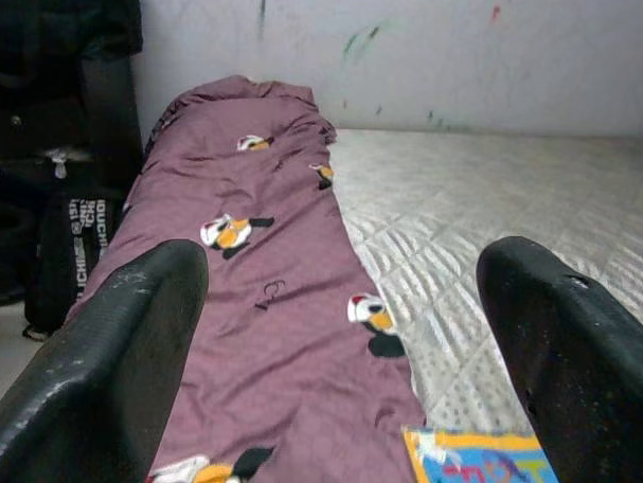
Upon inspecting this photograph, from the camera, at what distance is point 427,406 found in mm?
503

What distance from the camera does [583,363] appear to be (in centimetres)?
6.5

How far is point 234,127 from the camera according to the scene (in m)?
1.139

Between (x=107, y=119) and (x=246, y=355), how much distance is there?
2.700 feet

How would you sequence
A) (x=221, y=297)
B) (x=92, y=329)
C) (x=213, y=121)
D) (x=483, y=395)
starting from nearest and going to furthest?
(x=92, y=329) < (x=483, y=395) < (x=221, y=297) < (x=213, y=121)

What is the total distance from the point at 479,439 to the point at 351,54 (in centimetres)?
117.1

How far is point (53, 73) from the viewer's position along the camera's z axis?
0.906 metres

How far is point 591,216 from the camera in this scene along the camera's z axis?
97.0cm

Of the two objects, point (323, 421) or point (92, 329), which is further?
point (323, 421)

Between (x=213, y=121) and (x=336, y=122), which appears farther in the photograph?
(x=336, y=122)

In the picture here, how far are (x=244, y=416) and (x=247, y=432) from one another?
21mm

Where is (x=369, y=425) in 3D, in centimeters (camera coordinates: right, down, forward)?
(4.8, 18.7, 44.2)

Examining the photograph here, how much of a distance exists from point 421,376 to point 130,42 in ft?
3.072

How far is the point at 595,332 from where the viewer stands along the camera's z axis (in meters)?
0.063

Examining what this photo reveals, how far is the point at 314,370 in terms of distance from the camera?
19.84 inches

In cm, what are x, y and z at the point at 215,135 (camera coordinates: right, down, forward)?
(-27.0, -27.1, 109.3)

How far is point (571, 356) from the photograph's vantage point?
0.068 meters

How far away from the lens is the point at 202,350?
1.716 ft

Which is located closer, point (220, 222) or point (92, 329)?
point (92, 329)

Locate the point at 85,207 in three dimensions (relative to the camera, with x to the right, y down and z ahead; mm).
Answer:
(-574, -84, 1040)

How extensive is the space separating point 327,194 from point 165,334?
33.74 inches

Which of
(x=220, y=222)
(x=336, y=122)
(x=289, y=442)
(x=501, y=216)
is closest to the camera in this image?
(x=289, y=442)

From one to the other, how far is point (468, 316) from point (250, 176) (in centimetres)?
53.4
